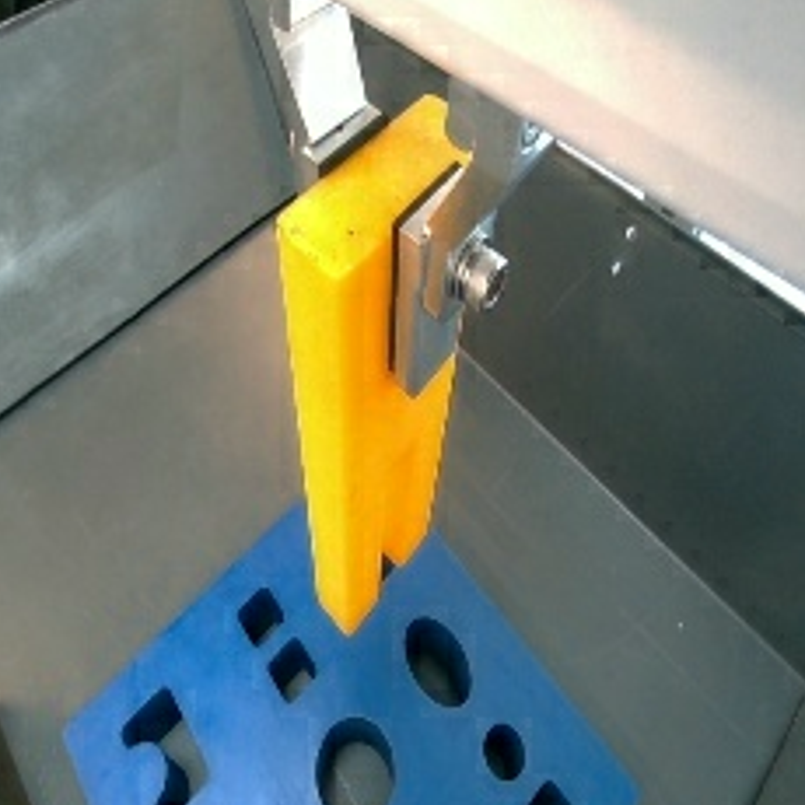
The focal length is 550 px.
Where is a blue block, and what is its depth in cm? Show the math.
Location: (453, 764)
Endpoints: (96, 696), (565, 696)
Apparent span = 565 − 96 = 469 px
Physical span ≈ 27.2 cm
Depth = focal length × physical span / apparent span = 550 × 27.2 / 469 = 31.9 cm
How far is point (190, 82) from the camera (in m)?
0.53
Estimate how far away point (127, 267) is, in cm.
51.1
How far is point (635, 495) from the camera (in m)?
0.41
